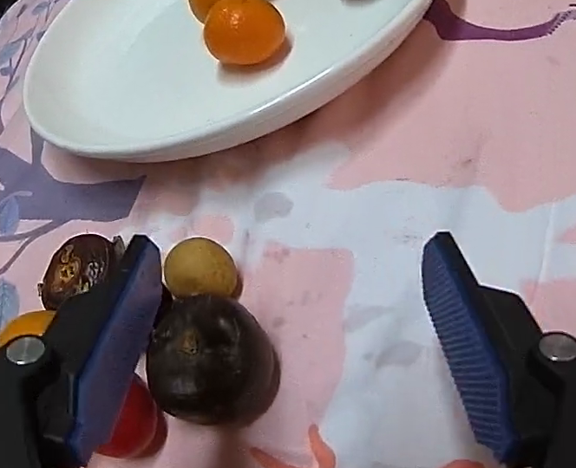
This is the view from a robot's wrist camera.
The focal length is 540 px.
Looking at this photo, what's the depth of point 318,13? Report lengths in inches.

10.0 inches

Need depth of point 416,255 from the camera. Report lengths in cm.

17.0 centimetres

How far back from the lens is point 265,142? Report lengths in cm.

22.3 centimetres

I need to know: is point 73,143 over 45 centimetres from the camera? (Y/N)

N

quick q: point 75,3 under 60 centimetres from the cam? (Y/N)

Y

